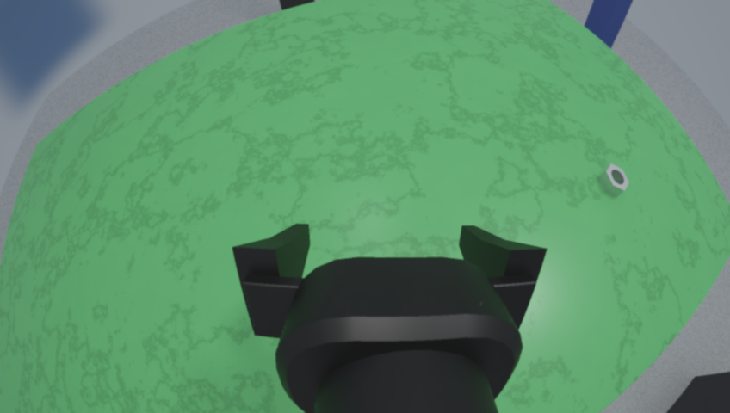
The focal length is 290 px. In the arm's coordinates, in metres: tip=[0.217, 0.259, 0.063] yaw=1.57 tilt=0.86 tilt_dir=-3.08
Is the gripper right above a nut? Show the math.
Nut: at (609, 182)
Where the gripper would land if it went straight down: (386, 278)
Offset right in the image ≈ 0.259 m
Offset up in the image ≈ 0.086 m
Image right, in the arm's axes = (cos(yaw), sin(yaw)) = (cos(1.57), sin(1.57)) = (0.001, 1.000)
Image up, in the arm's axes = (-sin(yaw), cos(yaw)) = (-1.000, 0.001)
Move = offset right * image right + offset up * image up = 0.259 * (0.001, 1.000) + 0.086 * (-1.000, 0.001) = (-0.086, 0.259) m
Target = tip + move = (0.217, 0.259) + (-0.086, 0.259) = (0.131, 0.518) m
Length of the move = sqrt((-0.086)^2 + 0.259^2) = 0.273 m
Lined up (within 0.02 m)? 0.273 >= 0.02, so no
